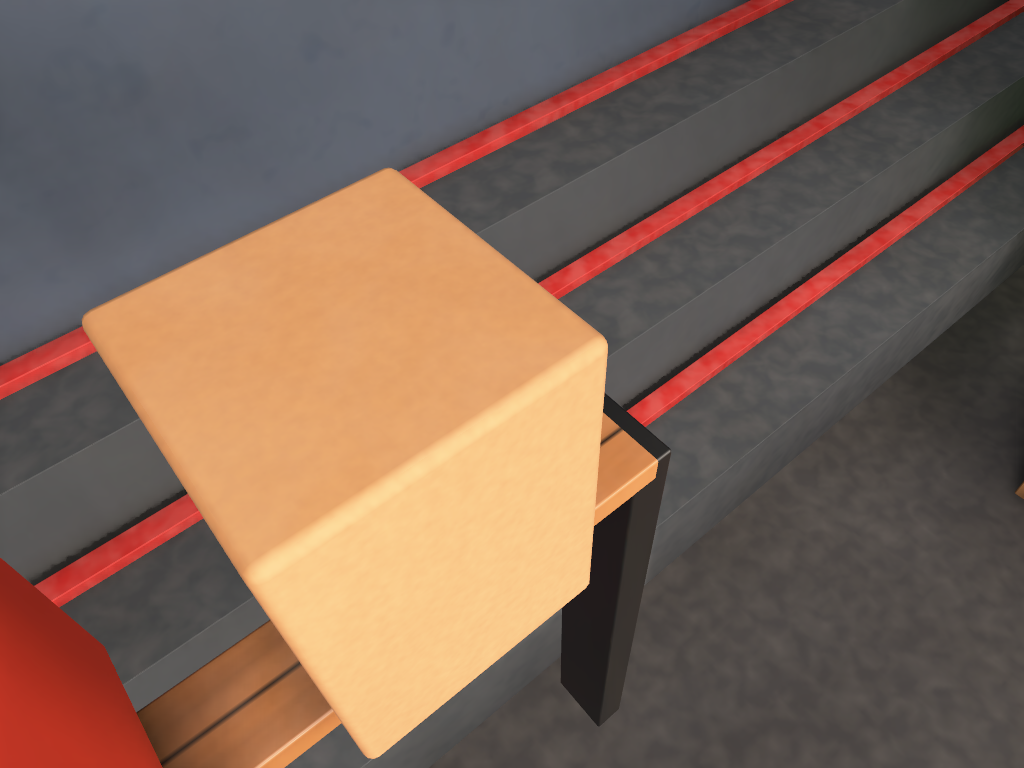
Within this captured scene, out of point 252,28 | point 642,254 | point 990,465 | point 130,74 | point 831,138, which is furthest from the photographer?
point 990,465

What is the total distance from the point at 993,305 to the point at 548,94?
5.089 feet

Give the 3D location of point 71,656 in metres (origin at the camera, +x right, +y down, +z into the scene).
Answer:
(-0.175, 0.108, 0.311)

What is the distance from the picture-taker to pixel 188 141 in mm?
1081

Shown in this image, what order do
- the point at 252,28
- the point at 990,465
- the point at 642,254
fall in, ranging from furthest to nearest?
the point at 990,465 → the point at 642,254 → the point at 252,28

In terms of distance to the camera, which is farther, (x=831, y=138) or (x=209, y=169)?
(x=831, y=138)

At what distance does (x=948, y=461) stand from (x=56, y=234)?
6.325 feet

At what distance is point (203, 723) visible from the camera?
0.36m

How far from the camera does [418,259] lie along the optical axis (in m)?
0.28

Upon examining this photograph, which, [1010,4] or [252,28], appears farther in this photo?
[1010,4]

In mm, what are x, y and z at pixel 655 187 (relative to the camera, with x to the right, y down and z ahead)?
(276, -378, 1507)

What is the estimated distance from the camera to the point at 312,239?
28.6 centimetres

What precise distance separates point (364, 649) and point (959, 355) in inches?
88.96

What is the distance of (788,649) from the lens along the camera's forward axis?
5.390 feet

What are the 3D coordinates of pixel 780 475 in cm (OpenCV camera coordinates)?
(65.5, 22.3, 191.3)

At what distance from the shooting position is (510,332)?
0.25m

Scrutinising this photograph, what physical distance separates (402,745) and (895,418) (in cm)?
149.6

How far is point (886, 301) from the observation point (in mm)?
1621

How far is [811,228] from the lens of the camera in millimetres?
1545

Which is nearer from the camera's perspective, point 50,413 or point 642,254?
point 50,413

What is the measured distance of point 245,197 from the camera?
1.19 metres

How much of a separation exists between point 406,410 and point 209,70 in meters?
0.98

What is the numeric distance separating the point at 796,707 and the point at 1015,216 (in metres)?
1.19
